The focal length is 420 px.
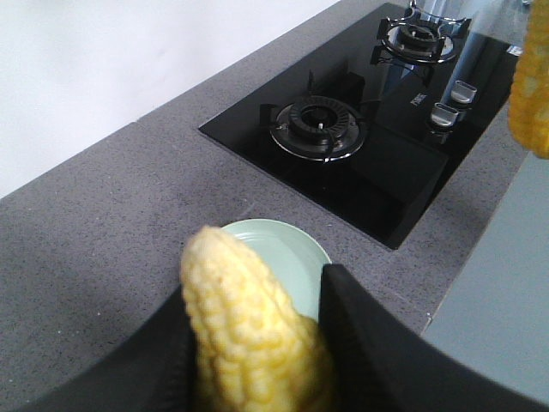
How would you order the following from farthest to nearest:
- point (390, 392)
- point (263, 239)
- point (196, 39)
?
1. point (196, 39)
2. point (263, 239)
3. point (390, 392)

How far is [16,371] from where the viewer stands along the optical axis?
48.3 centimetres

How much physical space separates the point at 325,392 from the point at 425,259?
1.846ft

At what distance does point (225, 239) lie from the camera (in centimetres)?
9.8

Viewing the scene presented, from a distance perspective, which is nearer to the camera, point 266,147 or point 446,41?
point 266,147

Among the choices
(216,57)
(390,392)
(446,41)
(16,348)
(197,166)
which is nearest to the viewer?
(390,392)

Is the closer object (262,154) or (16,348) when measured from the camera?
(16,348)

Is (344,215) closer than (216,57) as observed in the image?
Yes

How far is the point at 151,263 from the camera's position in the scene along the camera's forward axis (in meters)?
0.586

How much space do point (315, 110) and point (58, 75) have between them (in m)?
0.424

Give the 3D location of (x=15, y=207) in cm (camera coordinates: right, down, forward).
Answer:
(-37.6, 3.1, 64.4)

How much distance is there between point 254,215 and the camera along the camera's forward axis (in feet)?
2.143

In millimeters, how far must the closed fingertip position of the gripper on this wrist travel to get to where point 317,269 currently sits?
469

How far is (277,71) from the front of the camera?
92.7 centimetres

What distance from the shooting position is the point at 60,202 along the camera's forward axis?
655 mm

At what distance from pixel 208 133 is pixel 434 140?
41.6cm

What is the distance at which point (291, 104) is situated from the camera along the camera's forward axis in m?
0.815

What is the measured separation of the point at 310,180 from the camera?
2.302ft

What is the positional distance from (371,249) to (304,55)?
21.10 inches

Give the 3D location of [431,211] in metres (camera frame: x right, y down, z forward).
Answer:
(0.262, 0.039, 0.670)

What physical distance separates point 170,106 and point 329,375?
2.656 ft

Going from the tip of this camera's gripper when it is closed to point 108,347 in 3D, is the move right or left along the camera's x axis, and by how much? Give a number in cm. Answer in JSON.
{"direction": "left", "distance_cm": 18.5}

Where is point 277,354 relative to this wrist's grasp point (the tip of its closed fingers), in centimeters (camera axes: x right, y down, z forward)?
(0.2, 0.3, -3.6)

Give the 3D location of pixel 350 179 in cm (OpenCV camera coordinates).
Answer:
(14.2, -1.2, 70.7)

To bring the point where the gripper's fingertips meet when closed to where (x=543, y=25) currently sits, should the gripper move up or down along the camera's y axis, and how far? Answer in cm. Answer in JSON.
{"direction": "up", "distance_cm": 10.4}

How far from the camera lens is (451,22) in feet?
3.266

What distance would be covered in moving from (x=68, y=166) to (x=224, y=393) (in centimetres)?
72.2
